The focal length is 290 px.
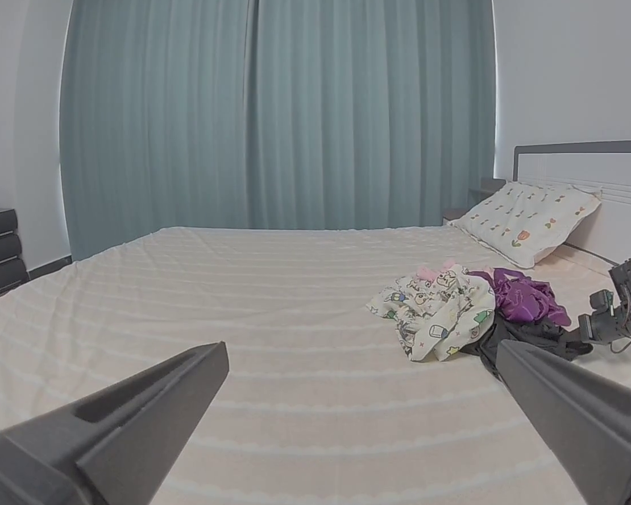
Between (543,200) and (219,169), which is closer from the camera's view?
(543,200)

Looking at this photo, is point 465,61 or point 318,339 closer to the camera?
point 318,339

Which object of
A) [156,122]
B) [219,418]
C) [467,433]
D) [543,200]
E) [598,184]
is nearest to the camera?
[467,433]

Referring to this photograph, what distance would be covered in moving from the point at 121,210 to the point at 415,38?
2.432m

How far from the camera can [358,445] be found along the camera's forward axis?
0.371 meters

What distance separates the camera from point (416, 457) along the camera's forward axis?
0.337m

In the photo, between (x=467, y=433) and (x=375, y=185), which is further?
(x=375, y=185)

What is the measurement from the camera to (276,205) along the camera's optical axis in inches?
75.33

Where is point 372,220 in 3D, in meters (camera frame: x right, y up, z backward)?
(0.363, 0.204, -1.876)

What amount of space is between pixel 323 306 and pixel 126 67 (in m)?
2.260

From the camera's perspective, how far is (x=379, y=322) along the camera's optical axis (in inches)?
26.18

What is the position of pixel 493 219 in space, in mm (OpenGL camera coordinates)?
(815, 134, -1204)

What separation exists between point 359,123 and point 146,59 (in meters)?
1.613

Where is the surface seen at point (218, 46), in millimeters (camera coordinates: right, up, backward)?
(-692, 1320, -1632)

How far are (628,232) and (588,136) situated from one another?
0.428m

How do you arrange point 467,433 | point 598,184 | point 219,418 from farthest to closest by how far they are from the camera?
1. point 598,184
2. point 219,418
3. point 467,433

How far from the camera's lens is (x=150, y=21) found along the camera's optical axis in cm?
161.4

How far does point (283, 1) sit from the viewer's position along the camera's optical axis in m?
1.494

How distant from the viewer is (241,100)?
1725 mm

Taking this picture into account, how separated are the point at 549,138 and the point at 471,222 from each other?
0.566 m

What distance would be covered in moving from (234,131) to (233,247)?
0.920m

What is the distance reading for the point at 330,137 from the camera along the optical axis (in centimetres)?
174.1

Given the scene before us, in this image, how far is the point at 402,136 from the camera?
1691mm
